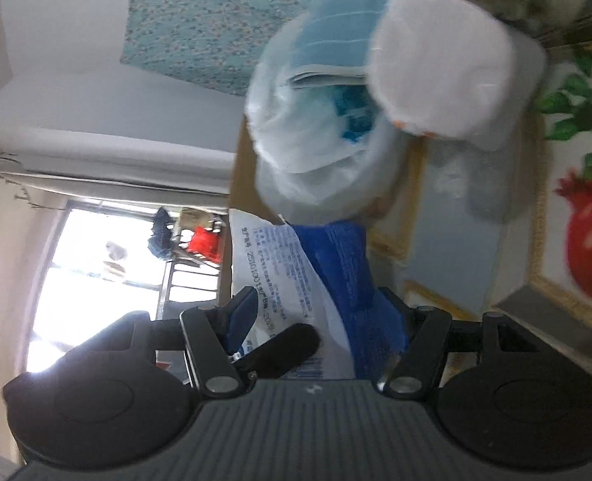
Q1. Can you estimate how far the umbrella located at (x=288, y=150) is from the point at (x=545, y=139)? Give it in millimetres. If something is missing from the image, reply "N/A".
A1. N/A

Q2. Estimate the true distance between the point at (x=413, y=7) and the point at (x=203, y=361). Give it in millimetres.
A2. 125

